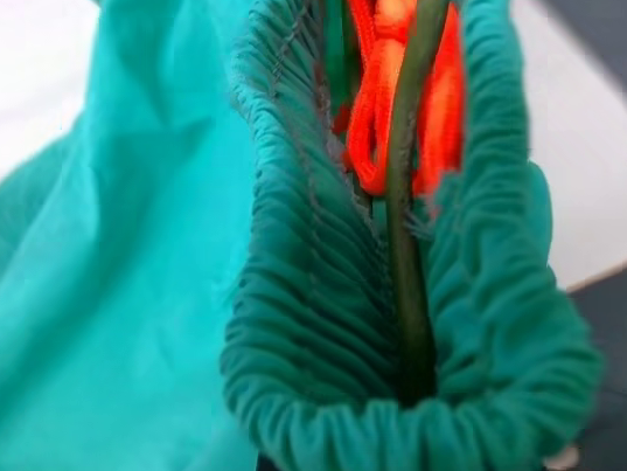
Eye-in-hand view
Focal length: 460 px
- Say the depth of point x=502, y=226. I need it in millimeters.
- 70 millimeters
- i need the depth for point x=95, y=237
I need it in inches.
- 7.9 inches
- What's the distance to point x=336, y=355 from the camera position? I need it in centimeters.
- 7.4 centimeters
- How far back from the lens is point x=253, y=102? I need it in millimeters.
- 86 millimeters
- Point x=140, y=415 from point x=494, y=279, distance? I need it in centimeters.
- 17.3 centimeters
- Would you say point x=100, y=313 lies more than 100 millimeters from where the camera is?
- Yes
